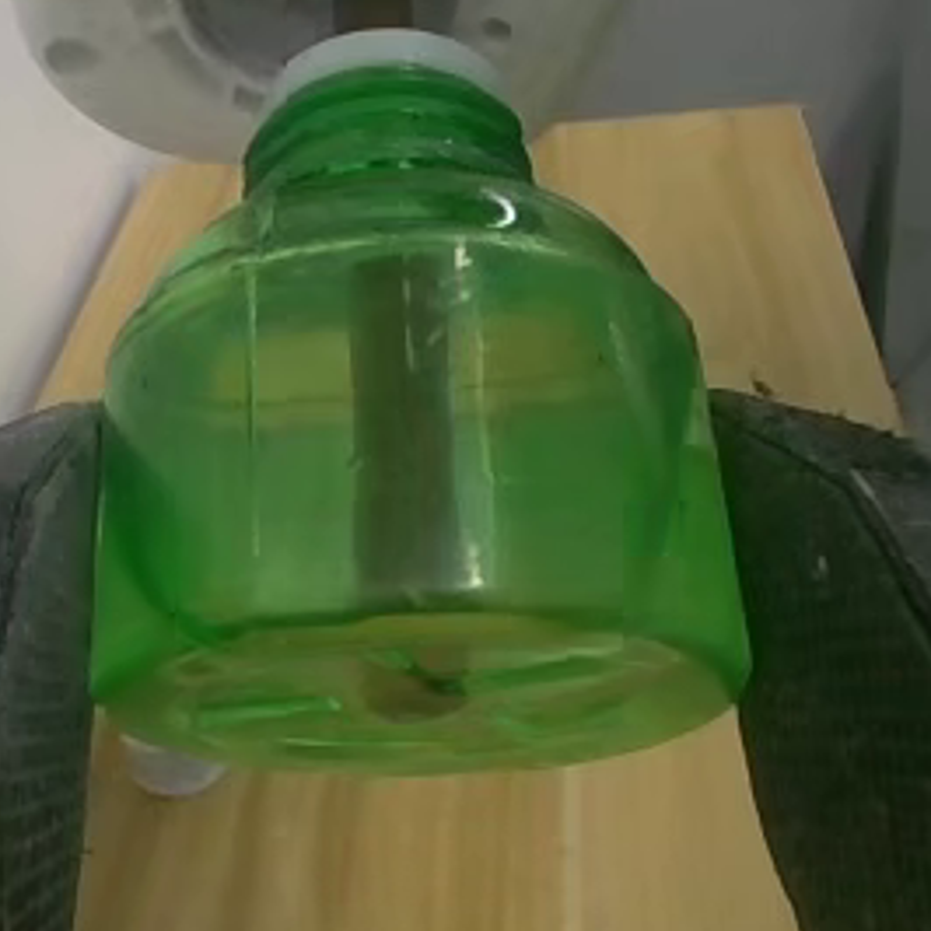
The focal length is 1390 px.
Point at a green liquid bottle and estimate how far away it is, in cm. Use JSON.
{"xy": [414, 533], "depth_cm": 8.1}
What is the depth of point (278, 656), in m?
0.08
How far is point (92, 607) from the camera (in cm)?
8.9
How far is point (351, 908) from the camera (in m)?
0.31
